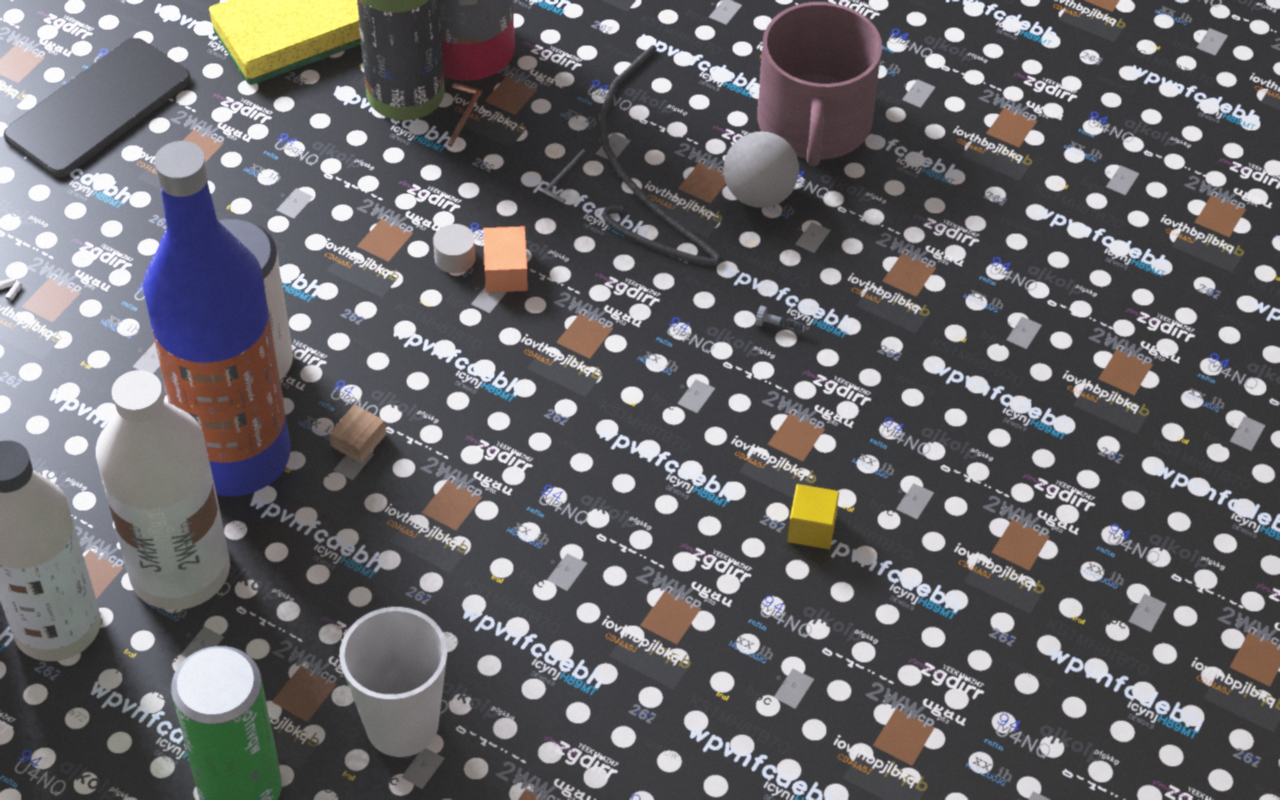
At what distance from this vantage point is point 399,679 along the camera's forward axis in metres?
1.62

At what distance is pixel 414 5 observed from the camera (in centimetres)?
185.1

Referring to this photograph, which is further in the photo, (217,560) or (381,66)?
(381,66)

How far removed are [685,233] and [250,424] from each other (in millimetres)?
383

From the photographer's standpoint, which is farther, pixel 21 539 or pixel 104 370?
pixel 104 370

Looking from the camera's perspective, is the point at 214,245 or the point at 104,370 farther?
the point at 104,370

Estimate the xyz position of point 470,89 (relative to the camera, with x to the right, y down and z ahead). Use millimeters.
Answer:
(-133, -243, 1958)

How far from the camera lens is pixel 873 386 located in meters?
1.79

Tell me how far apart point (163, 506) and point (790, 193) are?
55.7 cm

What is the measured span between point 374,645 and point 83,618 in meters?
0.20

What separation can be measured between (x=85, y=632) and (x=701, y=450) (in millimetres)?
439

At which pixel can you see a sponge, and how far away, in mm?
(283, 33), 1962 mm

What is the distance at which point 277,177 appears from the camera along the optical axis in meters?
1.91

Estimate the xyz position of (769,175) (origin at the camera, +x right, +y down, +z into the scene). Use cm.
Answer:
(9.6, -16.6, 185.2)

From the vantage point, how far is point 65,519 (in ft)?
5.11

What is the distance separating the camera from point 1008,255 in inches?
73.58

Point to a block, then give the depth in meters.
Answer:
(357,433), 1.740 meters

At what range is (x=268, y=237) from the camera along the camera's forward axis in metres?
1.71

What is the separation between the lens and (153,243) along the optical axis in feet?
6.11
